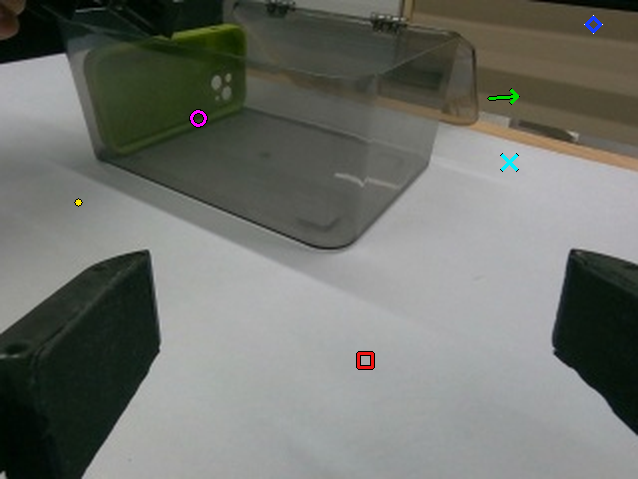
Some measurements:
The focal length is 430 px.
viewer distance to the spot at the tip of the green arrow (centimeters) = 135.8
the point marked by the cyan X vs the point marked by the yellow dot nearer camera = point marked by the yellow dot
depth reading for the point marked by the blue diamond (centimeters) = 114.8
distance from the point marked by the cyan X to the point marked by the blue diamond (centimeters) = 109.5
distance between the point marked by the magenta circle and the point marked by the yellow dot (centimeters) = 10.2
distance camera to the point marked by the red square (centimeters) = 18.9
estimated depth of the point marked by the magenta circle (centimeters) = 24.8
